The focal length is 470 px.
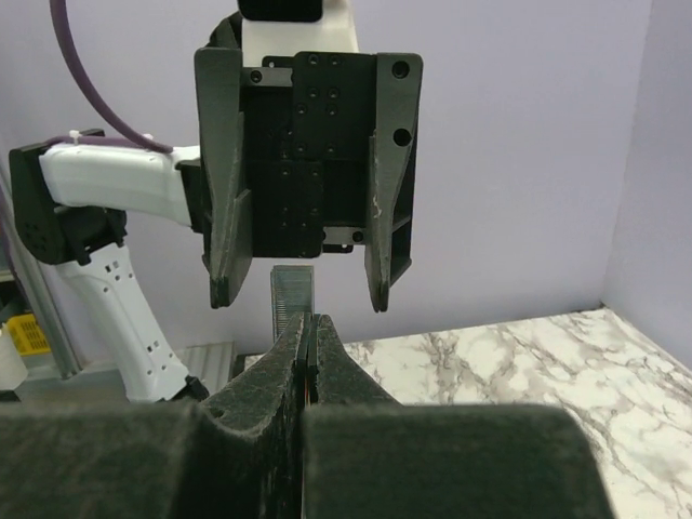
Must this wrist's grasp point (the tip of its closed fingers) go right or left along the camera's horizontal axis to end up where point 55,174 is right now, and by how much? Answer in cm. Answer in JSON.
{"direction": "left", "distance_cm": 26.1}

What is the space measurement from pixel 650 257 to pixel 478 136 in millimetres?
366

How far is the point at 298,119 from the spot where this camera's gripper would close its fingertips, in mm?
117

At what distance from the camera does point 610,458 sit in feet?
2.011

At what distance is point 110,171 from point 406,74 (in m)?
0.298

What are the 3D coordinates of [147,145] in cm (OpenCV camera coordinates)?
(-16.7, -9.6, 39.0)

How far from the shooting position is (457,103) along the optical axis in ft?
2.478

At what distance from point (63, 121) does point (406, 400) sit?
0.665 m

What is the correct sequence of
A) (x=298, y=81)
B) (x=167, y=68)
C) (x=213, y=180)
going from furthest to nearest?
1. (x=167, y=68)
2. (x=298, y=81)
3. (x=213, y=180)

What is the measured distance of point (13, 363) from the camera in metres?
0.779

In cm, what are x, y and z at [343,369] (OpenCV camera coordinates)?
(-0.1, 2.2, 9.5)

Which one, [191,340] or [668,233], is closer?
[668,233]

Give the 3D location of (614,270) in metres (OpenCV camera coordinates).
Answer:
(0.518, 0.022, 0.916)

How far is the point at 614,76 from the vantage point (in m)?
0.773

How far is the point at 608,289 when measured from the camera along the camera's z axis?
94.3cm

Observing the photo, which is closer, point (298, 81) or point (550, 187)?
point (298, 81)

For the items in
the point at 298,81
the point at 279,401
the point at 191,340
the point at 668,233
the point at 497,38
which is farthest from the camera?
the point at 191,340

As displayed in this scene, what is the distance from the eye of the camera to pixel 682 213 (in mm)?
735

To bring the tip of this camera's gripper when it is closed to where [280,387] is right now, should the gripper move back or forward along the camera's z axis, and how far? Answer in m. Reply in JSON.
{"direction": "back", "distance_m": 0.064}

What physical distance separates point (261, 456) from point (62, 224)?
0.494m

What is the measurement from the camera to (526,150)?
2.646 feet

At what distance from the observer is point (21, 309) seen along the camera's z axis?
2391mm

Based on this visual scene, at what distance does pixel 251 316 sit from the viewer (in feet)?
2.876

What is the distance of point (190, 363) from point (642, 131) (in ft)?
2.879

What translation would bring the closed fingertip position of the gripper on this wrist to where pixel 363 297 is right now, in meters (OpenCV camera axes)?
(0.042, 0.053, 0.739)

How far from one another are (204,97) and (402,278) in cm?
70.4

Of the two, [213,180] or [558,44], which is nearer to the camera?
[213,180]
